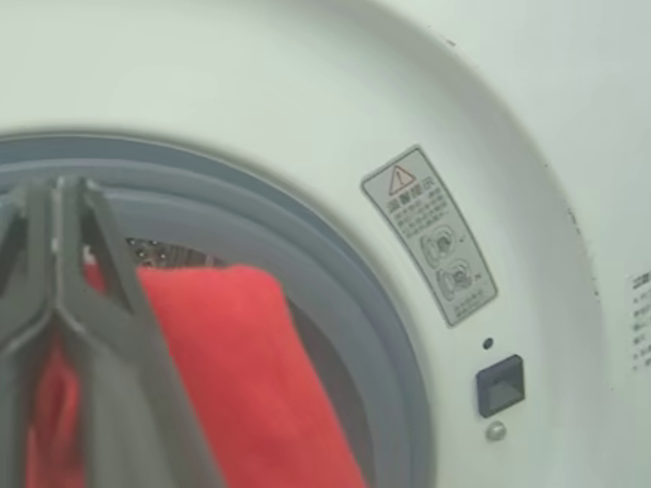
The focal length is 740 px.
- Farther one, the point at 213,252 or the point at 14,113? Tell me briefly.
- The point at 213,252.
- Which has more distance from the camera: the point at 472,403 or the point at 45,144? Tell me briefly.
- Probably the point at 472,403.
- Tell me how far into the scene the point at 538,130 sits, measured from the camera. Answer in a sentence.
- I'd say 11.7 inches.
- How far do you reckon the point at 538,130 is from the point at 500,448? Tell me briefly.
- About 6.0 inches apart.
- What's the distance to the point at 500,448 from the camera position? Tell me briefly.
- Roughly 14.9 inches.
